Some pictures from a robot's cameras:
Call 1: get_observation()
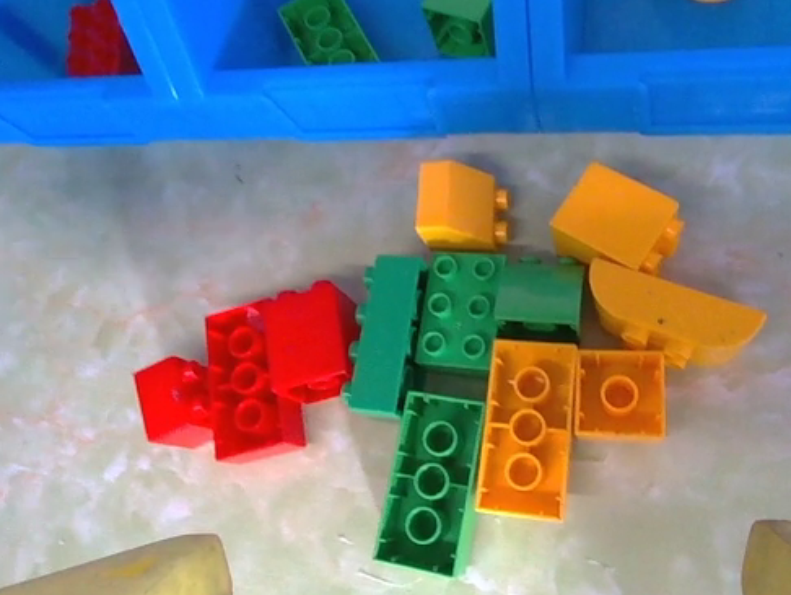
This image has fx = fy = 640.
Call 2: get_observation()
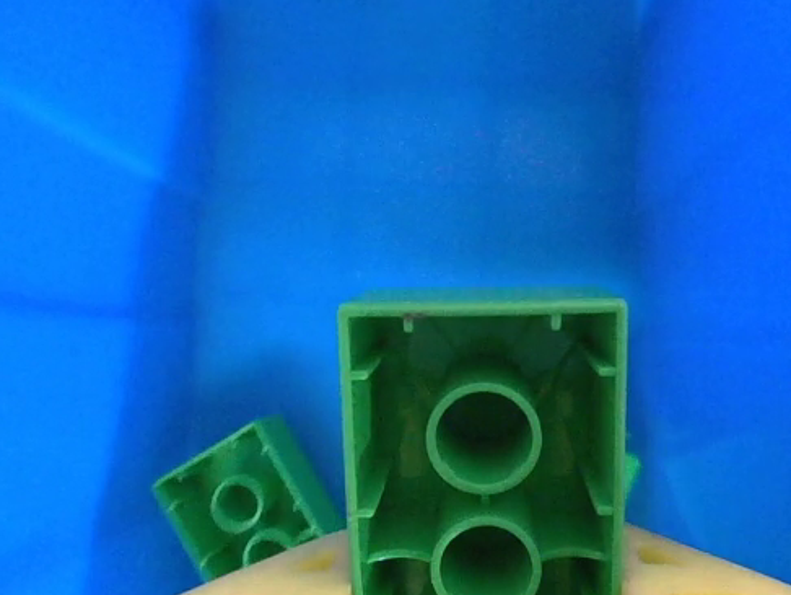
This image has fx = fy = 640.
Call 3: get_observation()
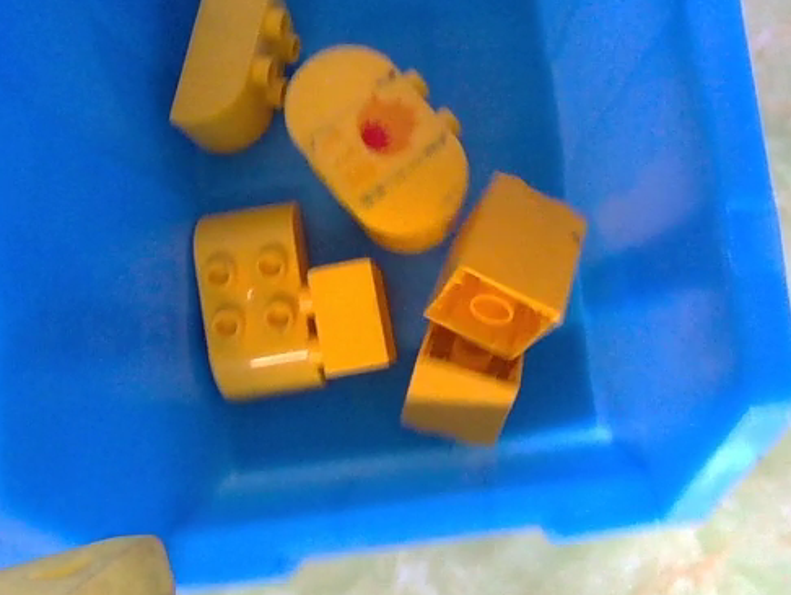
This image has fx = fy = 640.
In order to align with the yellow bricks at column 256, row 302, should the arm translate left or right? Left
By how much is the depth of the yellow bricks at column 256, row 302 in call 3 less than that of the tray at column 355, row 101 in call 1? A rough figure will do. 67 mm
